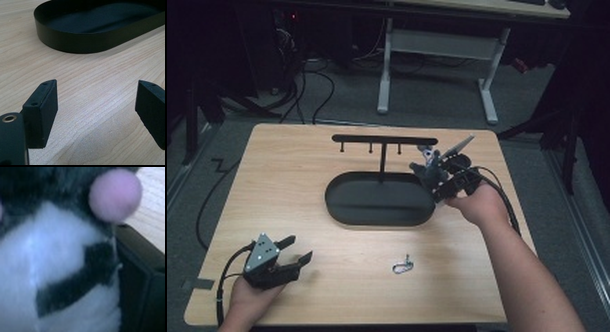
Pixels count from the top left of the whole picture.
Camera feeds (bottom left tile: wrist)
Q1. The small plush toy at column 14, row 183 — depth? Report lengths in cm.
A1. 7.0 cm

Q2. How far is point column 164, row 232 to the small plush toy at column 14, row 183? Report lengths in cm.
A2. 15.8 cm

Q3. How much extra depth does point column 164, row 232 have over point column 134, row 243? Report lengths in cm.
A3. 12.3 cm

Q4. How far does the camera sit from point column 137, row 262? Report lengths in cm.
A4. 8.6 cm

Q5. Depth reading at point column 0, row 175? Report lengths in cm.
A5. 6.9 cm

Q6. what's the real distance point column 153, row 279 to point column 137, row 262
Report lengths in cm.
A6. 0.7 cm

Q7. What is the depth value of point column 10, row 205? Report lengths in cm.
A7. 7.2 cm

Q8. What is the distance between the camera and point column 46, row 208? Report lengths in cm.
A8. 7.4 cm

